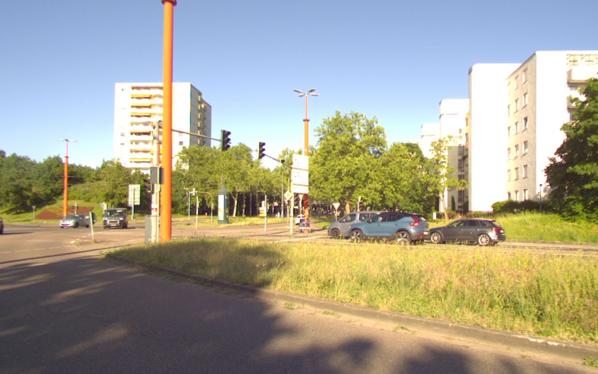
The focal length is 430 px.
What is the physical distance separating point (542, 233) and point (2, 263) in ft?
97.1

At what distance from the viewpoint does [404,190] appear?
5871 cm

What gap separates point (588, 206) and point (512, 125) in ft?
86.8

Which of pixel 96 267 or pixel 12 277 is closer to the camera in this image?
pixel 12 277

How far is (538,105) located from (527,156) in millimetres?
5705

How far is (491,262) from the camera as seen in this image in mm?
6070

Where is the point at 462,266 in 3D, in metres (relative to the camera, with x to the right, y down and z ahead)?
(2.71, 1.28, 6.92)

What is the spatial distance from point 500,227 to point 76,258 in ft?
61.7

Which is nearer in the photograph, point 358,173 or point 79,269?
point 79,269

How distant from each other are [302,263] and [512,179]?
50.8 metres

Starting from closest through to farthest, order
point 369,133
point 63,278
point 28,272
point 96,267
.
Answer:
point 63,278, point 28,272, point 96,267, point 369,133

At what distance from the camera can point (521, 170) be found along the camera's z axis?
164 feet

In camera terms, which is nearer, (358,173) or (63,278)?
(63,278)

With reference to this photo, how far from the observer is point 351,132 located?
6175cm

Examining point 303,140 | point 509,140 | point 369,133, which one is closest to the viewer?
point 303,140

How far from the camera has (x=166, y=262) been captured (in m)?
10.4

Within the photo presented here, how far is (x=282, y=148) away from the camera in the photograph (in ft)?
259

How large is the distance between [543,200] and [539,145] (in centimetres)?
930

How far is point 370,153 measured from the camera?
204ft

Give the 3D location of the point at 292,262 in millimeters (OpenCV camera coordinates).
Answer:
(-110, 1555, 9155)

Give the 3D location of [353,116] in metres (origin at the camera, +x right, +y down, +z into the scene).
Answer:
(7.92, -9.75, 61.63)

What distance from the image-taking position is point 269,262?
366 inches

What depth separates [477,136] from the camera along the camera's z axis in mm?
56275
